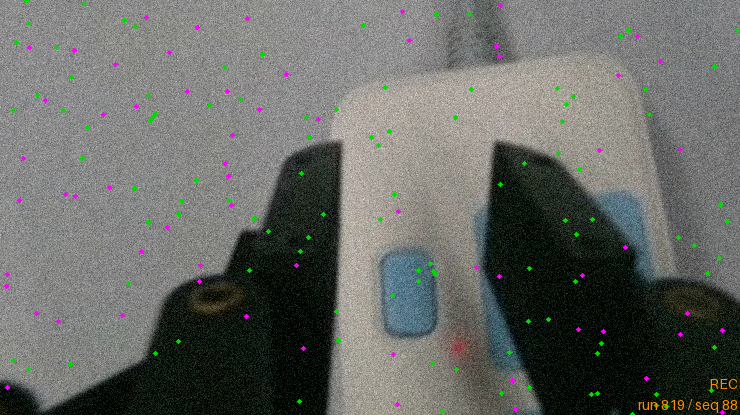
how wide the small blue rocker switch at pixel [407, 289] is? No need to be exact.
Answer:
1 centimeter.
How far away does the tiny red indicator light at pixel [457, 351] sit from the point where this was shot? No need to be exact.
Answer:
13 centimeters.
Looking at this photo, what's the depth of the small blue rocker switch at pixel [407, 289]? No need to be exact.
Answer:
14 centimeters.
